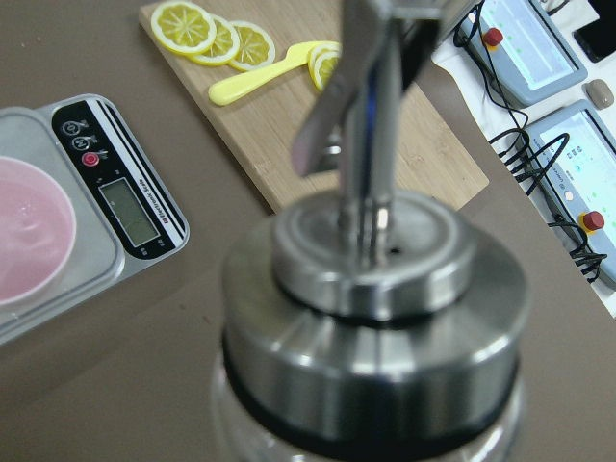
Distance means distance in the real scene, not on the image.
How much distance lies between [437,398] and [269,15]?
0.42 m

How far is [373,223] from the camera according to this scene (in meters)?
0.16

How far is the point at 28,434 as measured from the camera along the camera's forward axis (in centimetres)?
29.0

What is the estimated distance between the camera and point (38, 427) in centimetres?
29.3

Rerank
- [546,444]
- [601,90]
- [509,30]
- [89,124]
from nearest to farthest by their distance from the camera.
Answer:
1. [89,124]
2. [546,444]
3. [509,30]
4. [601,90]

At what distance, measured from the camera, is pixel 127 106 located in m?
0.39

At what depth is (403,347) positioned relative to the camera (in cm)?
15.6

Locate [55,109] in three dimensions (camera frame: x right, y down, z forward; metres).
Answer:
(-0.195, -0.093, 0.342)

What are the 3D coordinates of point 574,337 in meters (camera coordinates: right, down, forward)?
(0.299, 0.122, 0.501)

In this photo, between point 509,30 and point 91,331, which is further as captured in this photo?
point 509,30

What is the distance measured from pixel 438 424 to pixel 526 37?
824mm

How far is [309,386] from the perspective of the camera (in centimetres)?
15.4

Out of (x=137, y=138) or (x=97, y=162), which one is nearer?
(x=97, y=162)

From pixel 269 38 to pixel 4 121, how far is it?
249 millimetres

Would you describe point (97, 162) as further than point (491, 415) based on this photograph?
Yes

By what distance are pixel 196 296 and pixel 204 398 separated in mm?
78

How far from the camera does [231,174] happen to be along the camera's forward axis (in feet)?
1.33

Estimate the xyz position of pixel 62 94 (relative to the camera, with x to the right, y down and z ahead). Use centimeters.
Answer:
(-20.5, -11.2, 36.9)

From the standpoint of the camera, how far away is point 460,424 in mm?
160

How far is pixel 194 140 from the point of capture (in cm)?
40.2

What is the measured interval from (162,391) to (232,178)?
0.19 m

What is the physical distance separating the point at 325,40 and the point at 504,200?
0.908 ft

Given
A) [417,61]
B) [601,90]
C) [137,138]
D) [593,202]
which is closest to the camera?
[417,61]
